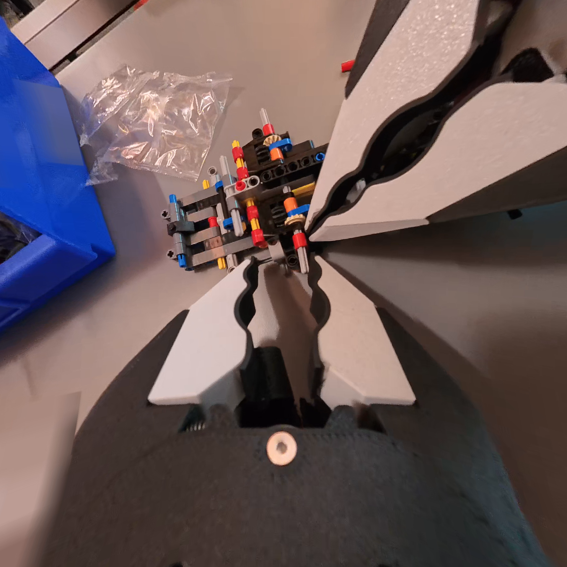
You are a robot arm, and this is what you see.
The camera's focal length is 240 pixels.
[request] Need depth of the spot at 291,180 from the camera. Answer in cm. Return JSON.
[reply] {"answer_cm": 14.6}
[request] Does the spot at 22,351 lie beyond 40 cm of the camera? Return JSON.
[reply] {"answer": false}
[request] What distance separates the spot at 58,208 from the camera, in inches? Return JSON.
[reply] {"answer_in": 6.2}
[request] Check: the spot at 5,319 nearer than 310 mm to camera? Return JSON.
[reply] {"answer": true}
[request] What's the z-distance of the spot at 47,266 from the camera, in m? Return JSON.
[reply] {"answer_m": 0.152}
